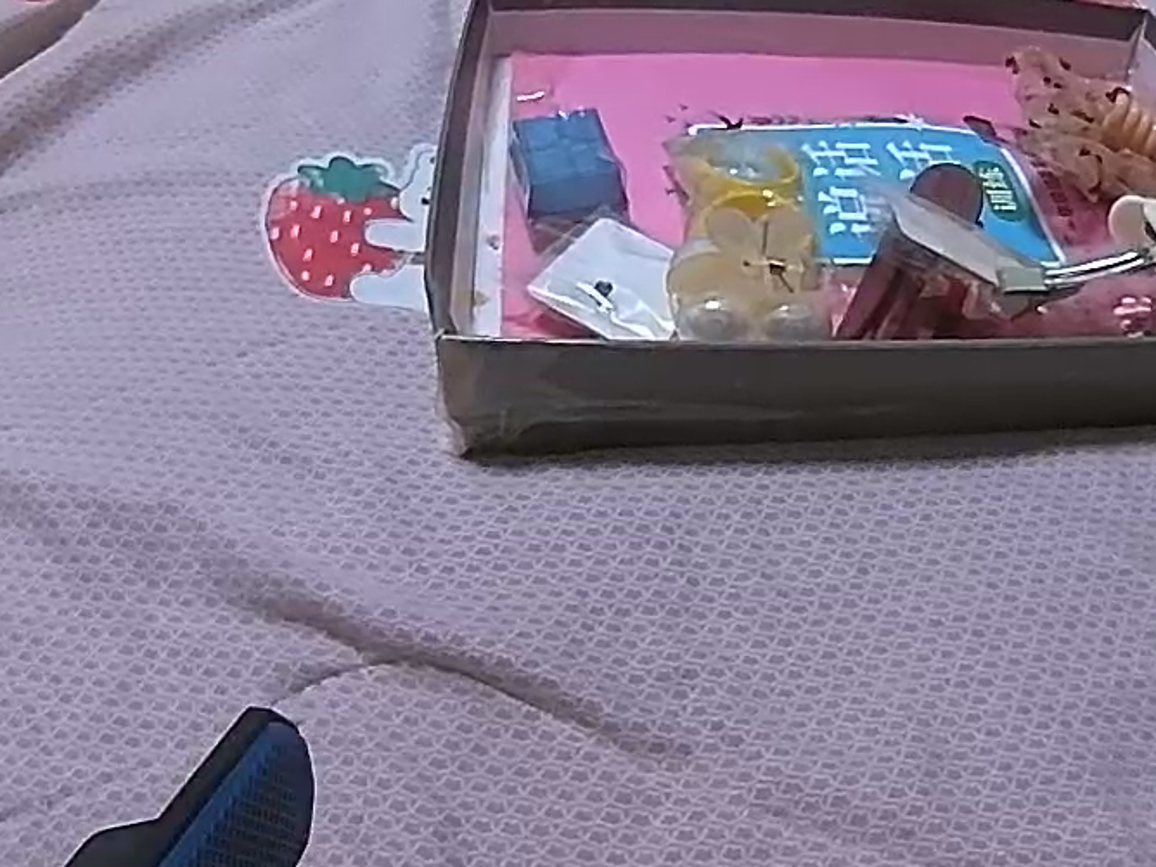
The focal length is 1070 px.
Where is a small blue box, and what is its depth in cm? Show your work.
Pixel: (566, 163)
Edge pixels: (515, 177), (618, 164)
Apparent span = √((618 - 515)² + (177 - 164)²) = 104 px
True span ≈ 3.2 cm
Depth = focal length · true span / apparent span = 1070 · 3.2 / 104 = 32.9 cm
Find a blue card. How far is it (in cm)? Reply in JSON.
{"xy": [847, 168], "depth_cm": 37.0}
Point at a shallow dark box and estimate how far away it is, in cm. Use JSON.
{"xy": [912, 388], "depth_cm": 27.2}
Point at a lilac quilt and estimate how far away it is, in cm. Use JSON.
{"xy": [566, 644], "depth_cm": 23.2}
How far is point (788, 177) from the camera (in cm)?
34.0
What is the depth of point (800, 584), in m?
0.250
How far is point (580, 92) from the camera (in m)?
0.396
